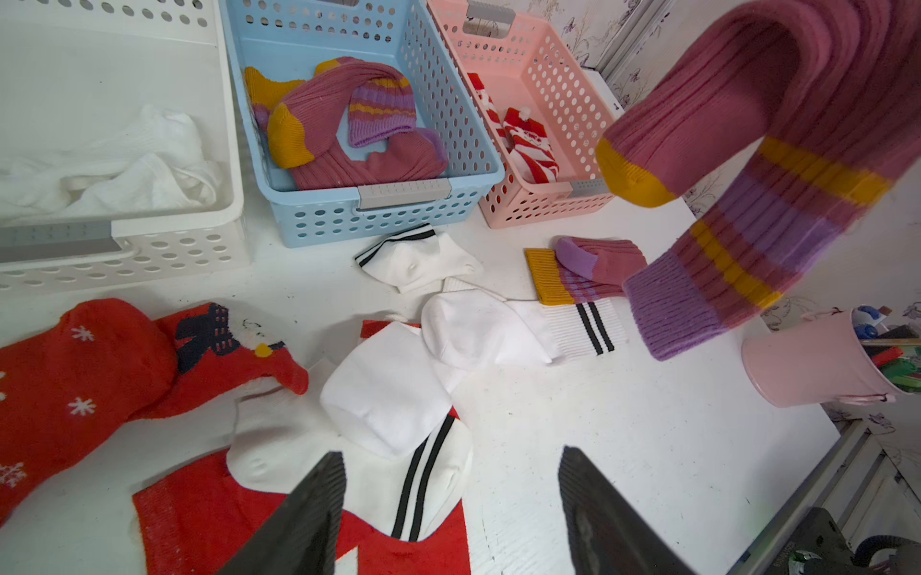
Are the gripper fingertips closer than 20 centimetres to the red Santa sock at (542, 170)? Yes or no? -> no
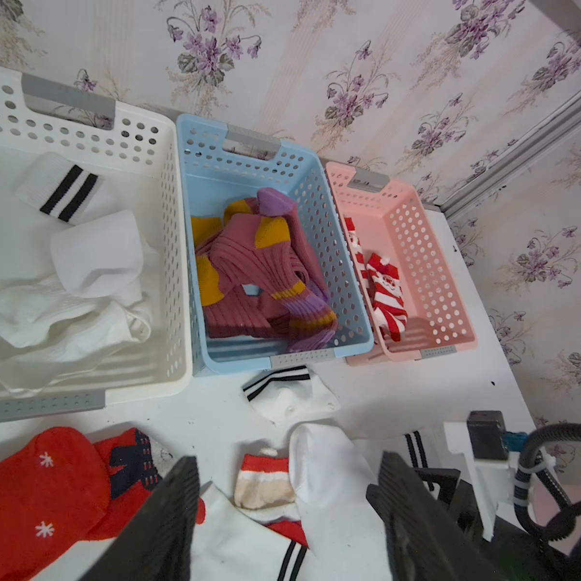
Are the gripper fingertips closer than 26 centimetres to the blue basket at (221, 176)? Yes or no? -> no
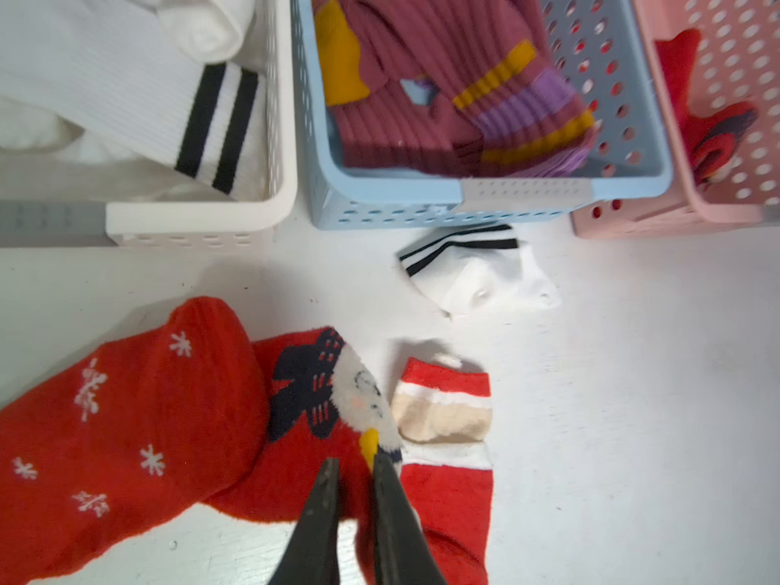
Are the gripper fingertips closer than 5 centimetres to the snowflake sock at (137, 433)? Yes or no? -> no
